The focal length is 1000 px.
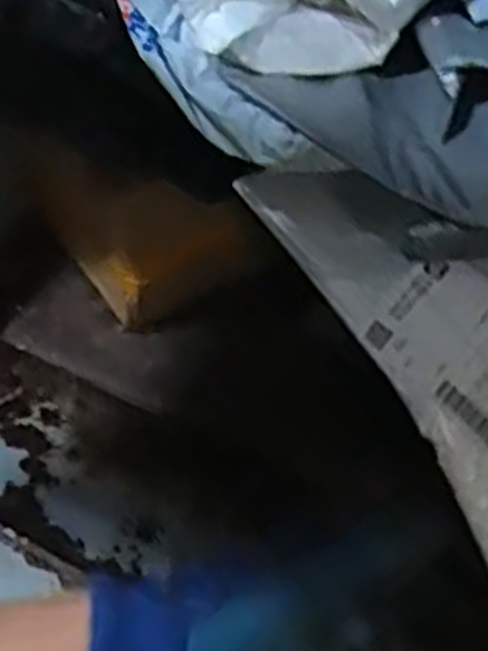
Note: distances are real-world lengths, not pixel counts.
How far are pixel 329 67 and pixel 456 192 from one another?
12.3cm

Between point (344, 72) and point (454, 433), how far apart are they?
0.212m

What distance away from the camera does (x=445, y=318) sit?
58.3 cm

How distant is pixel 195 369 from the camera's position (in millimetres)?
794

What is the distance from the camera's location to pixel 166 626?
46.2 centimetres

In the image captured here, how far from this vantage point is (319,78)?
583mm

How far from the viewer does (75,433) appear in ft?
2.411

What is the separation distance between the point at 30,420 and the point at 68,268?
0.167 meters

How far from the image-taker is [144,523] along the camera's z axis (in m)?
0.670

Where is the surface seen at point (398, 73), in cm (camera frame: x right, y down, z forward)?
(9.2, -15.0, 59.6)

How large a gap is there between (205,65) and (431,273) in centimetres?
17.5

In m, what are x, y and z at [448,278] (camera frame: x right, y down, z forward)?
(0.116, -0.028, 0.589)

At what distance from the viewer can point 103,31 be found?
556 millimetres

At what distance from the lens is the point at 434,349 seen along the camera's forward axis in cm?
57.8

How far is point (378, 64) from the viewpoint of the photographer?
0.590 metres

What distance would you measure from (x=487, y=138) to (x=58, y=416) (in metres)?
0.380

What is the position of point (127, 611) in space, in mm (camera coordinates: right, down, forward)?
(-52, 124, 458)

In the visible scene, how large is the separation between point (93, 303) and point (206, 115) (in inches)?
13.47
